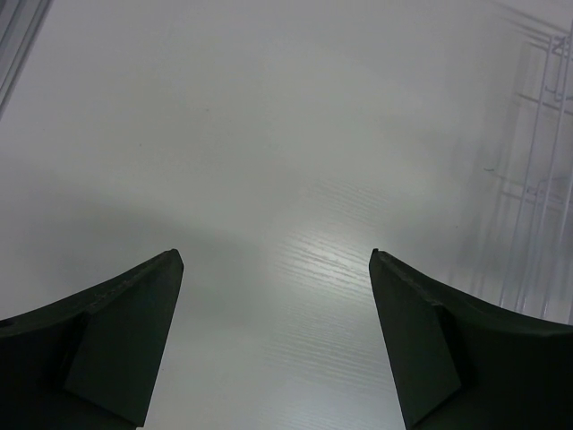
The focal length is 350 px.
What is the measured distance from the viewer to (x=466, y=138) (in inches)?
14.08

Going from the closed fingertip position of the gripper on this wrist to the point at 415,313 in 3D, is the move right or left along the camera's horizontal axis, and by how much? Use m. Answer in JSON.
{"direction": "right", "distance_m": 0.042}

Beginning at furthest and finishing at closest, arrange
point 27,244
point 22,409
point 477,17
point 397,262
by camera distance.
point 477,17, point 27,244, point 397,262, point 22,409

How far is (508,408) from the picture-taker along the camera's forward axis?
62 mm

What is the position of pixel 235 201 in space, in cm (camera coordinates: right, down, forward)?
(-4.9, -1.3, 31.8)

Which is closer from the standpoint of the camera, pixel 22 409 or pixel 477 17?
pixel 22 409

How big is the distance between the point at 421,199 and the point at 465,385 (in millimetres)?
293

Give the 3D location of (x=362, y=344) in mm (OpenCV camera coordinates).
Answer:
(67, 119, 322)

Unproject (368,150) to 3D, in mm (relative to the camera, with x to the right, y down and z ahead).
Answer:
(76, -63, 341)

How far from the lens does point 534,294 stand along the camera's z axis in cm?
35.3

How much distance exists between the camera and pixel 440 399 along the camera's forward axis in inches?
3.25

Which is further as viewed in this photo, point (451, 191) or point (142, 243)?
point (451, 191)

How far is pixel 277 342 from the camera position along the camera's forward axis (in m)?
0.311

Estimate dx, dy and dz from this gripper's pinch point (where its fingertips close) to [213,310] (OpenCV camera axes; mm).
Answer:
(-60, 64, 157)

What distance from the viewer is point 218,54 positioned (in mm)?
328

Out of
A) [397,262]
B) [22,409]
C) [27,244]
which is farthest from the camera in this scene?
[27,244]

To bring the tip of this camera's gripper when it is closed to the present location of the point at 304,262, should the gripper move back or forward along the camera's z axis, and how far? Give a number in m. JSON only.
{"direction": "forward", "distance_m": 0.172}

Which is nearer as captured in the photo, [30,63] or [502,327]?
[502,327]

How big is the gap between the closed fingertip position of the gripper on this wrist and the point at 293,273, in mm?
174

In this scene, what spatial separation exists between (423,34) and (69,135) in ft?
1.166

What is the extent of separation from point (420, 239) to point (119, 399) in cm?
30.1

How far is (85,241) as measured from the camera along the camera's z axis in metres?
0.296

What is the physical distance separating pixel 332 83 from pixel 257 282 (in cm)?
20.3

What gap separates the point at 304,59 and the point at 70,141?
0.741ft

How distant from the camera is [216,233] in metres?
0.313

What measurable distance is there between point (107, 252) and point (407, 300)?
10.72 inches

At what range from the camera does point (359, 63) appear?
1.137 ft
